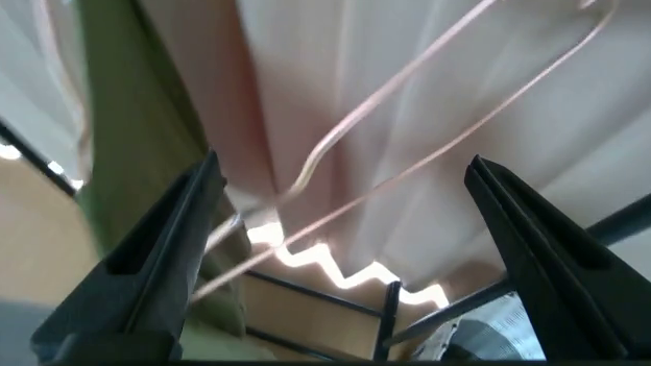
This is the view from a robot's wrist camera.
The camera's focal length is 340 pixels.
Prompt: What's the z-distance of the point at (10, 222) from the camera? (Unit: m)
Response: 1.033 metres

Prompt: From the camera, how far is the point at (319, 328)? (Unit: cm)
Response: 100.4 centimetres

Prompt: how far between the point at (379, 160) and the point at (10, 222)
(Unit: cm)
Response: 118.4 centimetres

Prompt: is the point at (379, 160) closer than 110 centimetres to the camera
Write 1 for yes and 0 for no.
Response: 1

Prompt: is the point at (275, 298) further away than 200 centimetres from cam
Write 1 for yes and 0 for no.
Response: 0

